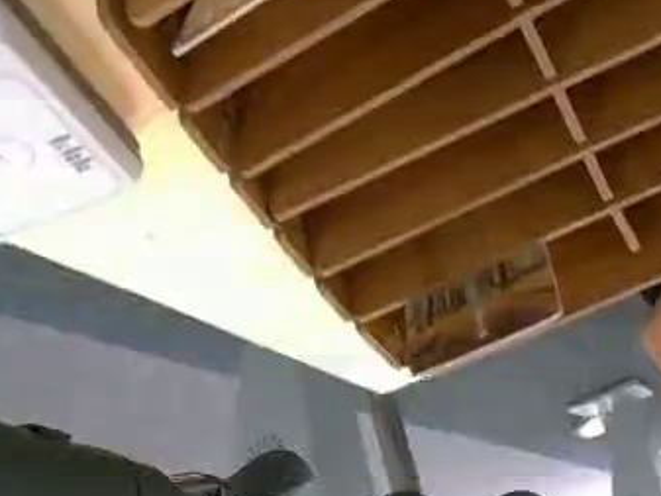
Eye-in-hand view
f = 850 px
Please tell me the depth of the surface at x=24, y=73 as seen from the camera.
[A] 30.4 centimeters
[B] 47.1 centimeters
[A] 30.4 centimeters
Please tell me the depth of the surface at x=281, y=99 as seen from the camera.
[A] 15.0 centimeters
[B] 27.5 centimeters
[B] 27.5 centimeters
Please tell me the depth of the surface at x=185, y=434 as seen from the camera.
[A] 278.5 centimeters
[B] 138.4 centimeters
[C] 395.1 centimeters
[D] 196.3 centimeters
[A] 278.5 centimeters
Please tell me the depth of the surface at x=10, y=295 as seen from the camera.
[A] 96.4 centimeters
[B] 183.7 centimeters
[C] 349.8 centimeters
[D] 666.1 centimeters
[B] 183.7 centimeters
